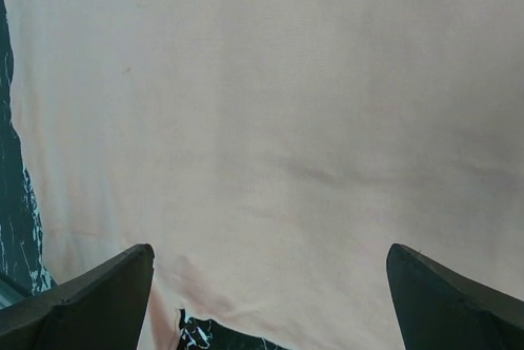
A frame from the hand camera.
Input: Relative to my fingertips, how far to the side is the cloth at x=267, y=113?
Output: left: 1 millimeter
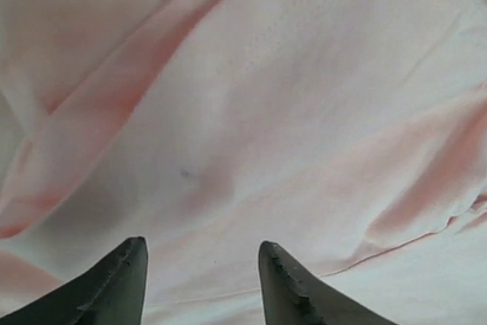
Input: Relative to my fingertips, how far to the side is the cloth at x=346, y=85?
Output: right: 58 millimeters
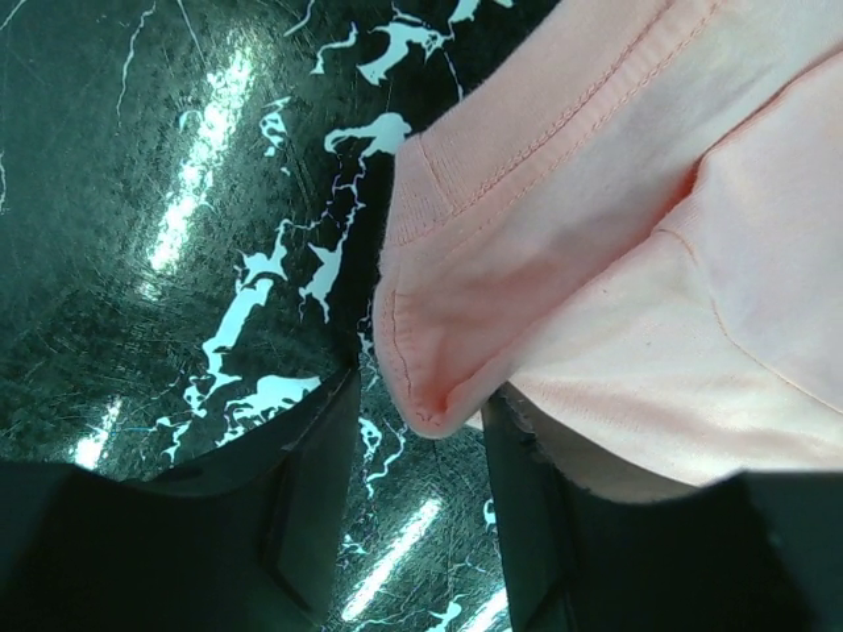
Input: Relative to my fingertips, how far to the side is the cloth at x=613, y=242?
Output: right: 53 millimeters
